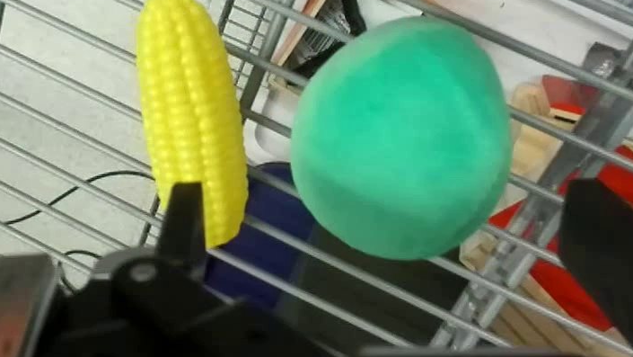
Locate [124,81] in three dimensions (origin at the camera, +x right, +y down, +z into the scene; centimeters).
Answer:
(-32.3, -16.3, 108.0)

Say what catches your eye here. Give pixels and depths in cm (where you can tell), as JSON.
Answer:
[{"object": "yellow corn", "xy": [191, 111], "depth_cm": 20.6}, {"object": "green toy", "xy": [401, 137]}]

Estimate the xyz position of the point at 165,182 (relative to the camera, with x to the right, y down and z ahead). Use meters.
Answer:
(-0.051, 0.001, 0.222)

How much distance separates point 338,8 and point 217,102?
414 mm

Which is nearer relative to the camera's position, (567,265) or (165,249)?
(165,249)

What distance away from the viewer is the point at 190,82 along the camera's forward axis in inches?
7.99

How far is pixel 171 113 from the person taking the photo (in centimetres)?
20.7

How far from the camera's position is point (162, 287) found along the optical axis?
4.36 inches

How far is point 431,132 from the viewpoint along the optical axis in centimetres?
19.4

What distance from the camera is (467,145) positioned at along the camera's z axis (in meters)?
0.20

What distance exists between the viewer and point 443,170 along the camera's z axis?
196 mm

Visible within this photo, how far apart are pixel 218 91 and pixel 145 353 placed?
0.365 ft

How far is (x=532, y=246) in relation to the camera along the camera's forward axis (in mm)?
245

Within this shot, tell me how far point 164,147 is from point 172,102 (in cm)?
1.7

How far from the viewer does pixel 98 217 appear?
48.63 inches
